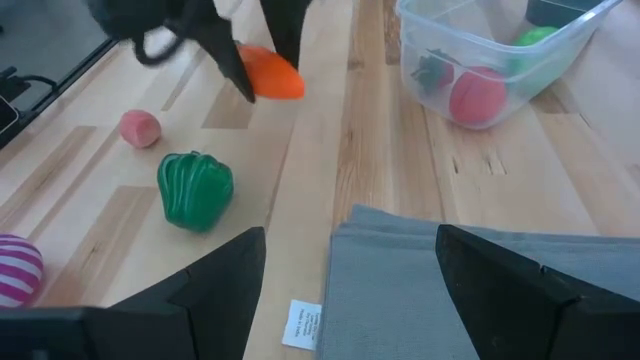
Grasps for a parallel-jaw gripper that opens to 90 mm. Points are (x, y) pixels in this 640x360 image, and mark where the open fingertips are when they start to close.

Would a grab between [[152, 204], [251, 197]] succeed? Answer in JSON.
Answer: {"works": true}

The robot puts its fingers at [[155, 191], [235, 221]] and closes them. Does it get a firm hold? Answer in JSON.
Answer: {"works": true}

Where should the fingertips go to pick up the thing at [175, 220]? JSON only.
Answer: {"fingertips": [[152, 225], [248, 177]]}

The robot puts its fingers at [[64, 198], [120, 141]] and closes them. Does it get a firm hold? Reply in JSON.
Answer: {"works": false, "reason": "finger_hits_object"}

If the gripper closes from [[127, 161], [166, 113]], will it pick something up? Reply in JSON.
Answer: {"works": true}

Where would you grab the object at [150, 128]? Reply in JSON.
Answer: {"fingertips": [[114, 147], [172, 122]]}

